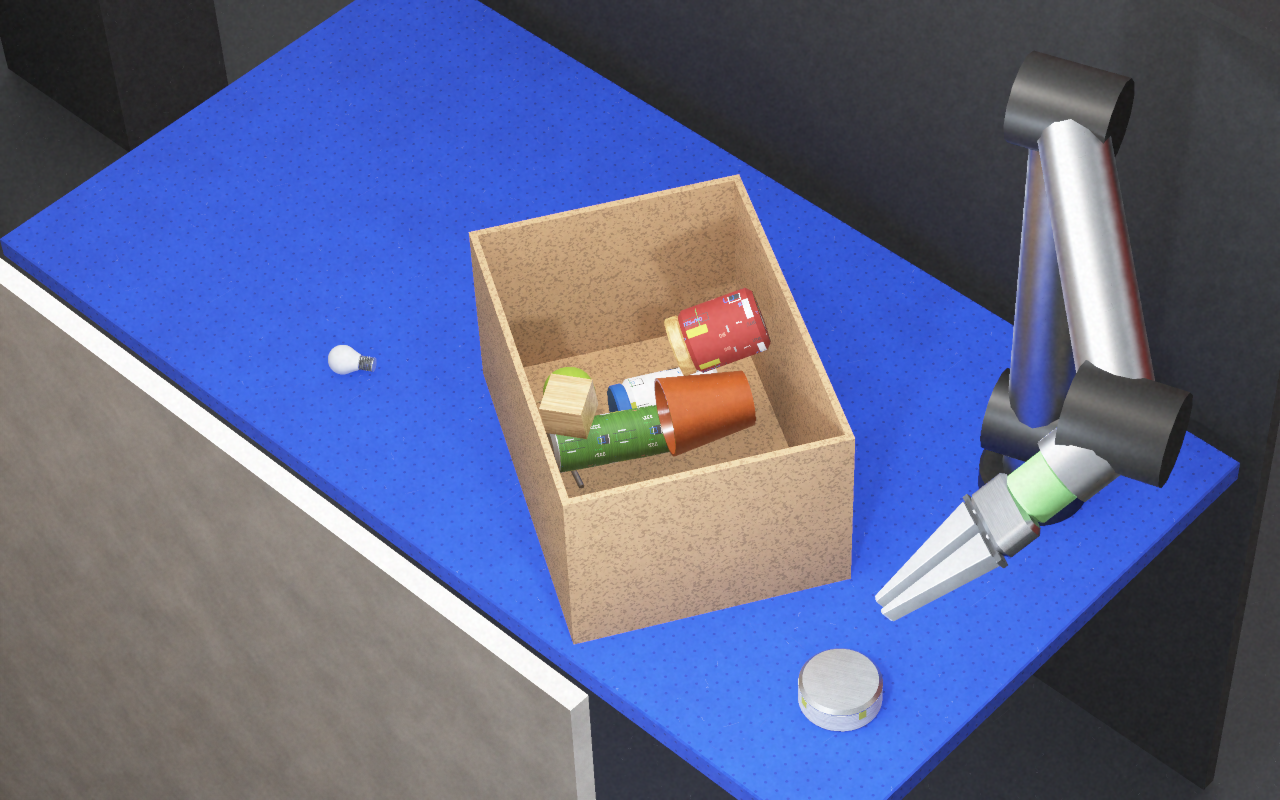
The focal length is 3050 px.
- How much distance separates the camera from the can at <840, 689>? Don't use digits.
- three hundred five centimetres
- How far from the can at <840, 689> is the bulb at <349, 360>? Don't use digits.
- seventy-one centimetres
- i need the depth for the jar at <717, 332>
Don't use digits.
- three hundred thirteen centimetres
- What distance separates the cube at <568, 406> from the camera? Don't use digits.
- three hundred fifteen centimetres
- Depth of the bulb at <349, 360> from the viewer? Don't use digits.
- three hundred thirty-nine centimetres
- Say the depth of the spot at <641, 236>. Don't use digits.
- three hundred thirty centimetres
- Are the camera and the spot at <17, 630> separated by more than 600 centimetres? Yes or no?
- no
